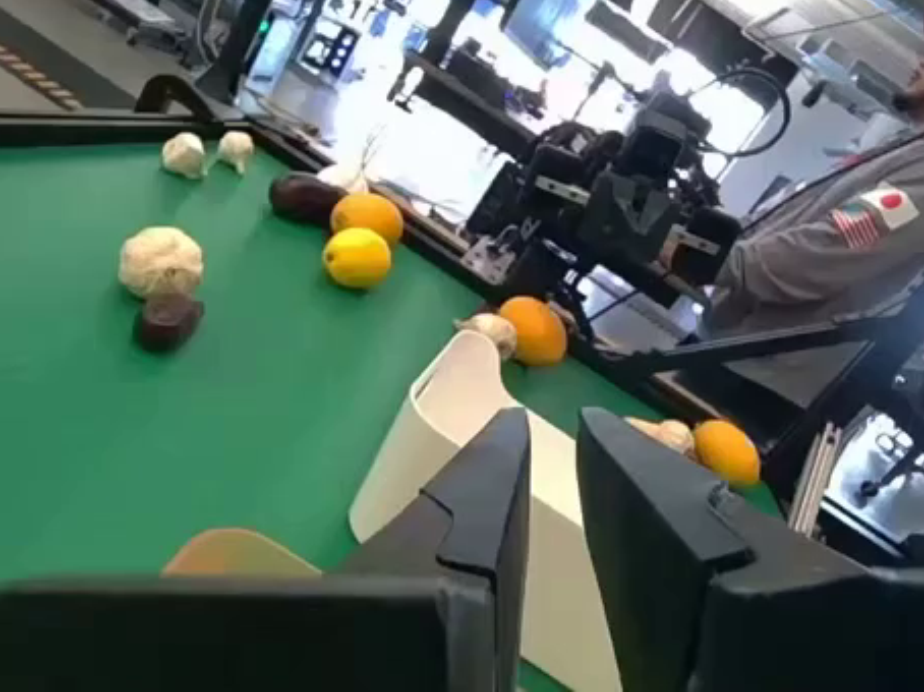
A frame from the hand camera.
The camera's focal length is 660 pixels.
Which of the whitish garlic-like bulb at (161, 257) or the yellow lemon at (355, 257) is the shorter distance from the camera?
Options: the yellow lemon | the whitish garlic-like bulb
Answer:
the whitish garlic-like bulb
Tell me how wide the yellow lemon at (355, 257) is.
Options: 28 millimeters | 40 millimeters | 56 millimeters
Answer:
56 millimeters
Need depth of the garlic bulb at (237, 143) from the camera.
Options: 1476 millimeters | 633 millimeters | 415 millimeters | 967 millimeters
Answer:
633 millimeters
